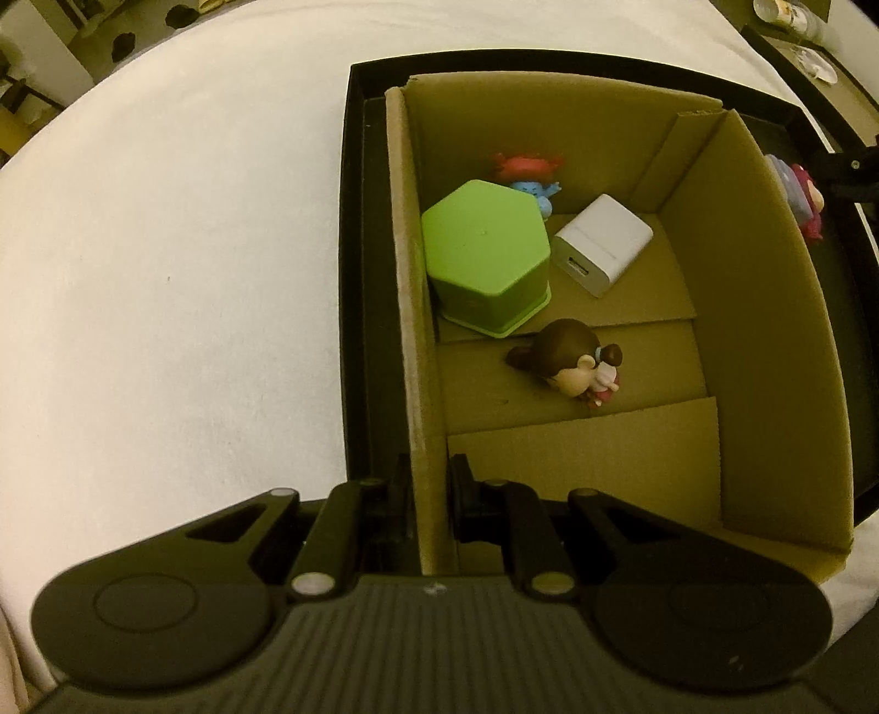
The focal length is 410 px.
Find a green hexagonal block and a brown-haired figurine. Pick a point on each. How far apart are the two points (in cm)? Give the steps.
Green hexagonal block: at (487, 256), depth ≈ 14.4 cm
Brown-haired figurine: at (572, 366), depth ≈ 15.9 cm
Gap in the image plane ≈ 5.5 cm
Depth gap = 15.9 - 14.4 = 1.5 cm
Straight-line distance = √(gap in the image plane² + depth gap²) = √(5.5² + 1.5²) = 5.7 cm
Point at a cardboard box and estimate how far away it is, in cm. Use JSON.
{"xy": [410, 308], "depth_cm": 10.8}
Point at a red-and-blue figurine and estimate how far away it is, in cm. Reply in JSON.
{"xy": [528, 173], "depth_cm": 16.4}
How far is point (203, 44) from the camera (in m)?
0.29
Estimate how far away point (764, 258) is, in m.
0.13
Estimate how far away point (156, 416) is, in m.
0.21
